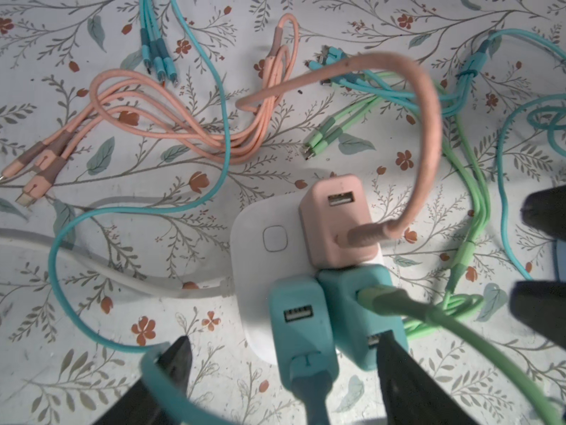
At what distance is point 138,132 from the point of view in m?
0.187

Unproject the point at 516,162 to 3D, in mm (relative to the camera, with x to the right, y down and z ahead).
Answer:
(210, -42, 213)

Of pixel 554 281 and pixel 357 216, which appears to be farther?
pixel 357 216

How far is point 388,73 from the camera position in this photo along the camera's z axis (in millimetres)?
214

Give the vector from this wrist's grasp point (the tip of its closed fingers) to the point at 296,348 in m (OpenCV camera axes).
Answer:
(0.006, 0.003, 0.007)

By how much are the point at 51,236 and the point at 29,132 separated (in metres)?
0.079

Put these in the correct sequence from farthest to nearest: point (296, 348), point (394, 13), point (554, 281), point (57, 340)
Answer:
point (394, 13)
point (57, 340)
point (296, 348)
point (554, 281)

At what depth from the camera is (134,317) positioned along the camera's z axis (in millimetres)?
167

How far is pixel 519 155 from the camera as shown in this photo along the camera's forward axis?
215 millimetres

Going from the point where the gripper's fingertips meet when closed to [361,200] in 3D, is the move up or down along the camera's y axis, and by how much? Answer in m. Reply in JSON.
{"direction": "up", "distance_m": 0.056}

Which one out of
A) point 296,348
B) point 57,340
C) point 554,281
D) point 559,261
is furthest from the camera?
point 559,261

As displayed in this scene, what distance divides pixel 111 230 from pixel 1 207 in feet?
0.260

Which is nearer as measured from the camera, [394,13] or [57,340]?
[57,340]

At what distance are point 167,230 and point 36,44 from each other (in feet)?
0.600

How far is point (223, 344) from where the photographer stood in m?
0.169

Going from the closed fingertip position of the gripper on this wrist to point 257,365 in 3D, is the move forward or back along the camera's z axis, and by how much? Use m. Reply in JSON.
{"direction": "forward", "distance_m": 0.074}

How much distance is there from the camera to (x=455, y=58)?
0.744 ft

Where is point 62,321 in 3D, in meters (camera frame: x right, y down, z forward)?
(-0.150, 0.070, 0.163)

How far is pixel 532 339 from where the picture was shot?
0.188 meters

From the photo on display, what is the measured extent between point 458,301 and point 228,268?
0.569ft

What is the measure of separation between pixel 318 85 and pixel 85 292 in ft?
0.768

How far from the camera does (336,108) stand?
20.8 cm

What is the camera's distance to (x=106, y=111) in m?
0.187

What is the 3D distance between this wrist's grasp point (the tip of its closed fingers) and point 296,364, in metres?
0.011

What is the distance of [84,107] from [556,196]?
0.968ft

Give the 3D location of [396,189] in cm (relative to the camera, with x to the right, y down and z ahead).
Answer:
(9.5, -1.8, 20.0)

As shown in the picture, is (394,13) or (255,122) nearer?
(255,122)
